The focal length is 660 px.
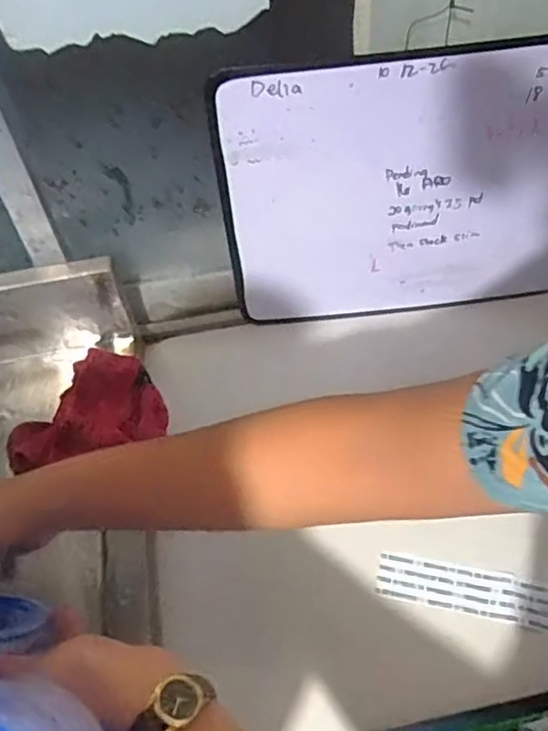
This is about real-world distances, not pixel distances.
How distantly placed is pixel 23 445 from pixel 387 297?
0.398m

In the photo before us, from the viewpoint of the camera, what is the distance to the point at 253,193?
62.1 centimetres

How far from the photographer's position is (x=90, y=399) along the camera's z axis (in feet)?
2.017

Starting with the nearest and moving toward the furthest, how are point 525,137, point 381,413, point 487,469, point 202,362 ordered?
point 487,469 < point 381,413 < point 525,137 < point 202,362

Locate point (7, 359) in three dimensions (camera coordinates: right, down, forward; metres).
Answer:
(-0.271, -0.008, 0.691)

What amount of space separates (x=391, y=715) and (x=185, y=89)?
1.699 ft

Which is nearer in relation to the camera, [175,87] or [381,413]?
[381,413]

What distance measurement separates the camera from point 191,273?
0.707 m

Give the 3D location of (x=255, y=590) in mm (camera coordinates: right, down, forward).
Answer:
(-14, 185, 568)

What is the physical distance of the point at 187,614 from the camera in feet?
1.804

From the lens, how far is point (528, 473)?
1.065 ft

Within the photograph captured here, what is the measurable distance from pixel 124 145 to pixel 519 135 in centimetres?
36.0

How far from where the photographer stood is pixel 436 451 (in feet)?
1.310

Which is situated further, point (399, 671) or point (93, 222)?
point (93, 222)

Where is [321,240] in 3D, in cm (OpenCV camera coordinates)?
(4.9, -12.8, 66.7)

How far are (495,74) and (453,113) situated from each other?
47 mm

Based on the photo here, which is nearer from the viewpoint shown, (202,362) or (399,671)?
(399,671)

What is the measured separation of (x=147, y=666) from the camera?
0.372 meters

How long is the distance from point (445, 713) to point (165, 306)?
46.4cm

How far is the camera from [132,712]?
353 millimetres

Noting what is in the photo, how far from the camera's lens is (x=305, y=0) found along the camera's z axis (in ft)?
1.695

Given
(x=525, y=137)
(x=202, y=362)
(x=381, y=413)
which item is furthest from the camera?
(x=202, y=362)

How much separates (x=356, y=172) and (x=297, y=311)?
0.597 feet
